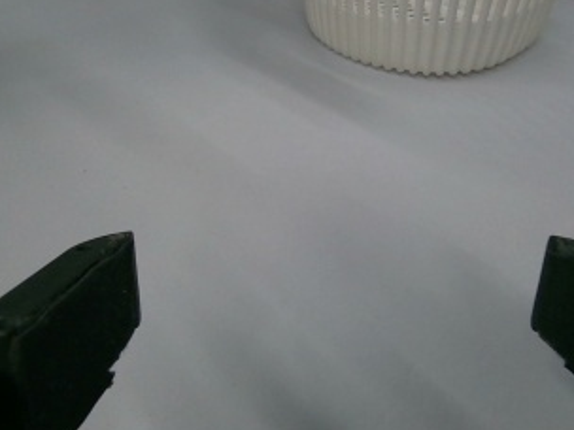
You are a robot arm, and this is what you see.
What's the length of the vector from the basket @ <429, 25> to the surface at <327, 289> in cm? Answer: 14.6 cm.
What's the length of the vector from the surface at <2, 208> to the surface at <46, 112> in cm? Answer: 8.1 cm.
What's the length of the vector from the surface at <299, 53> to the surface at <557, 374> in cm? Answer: 22.0 cm.
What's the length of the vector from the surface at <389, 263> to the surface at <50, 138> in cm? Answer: 20.4 cm.
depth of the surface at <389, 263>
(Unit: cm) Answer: 15.3 cm.
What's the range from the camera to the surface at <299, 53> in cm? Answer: 26.2 cm.
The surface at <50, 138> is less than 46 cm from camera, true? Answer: Yep.
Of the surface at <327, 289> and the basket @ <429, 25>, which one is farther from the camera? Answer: The basket @ <429, 25>.
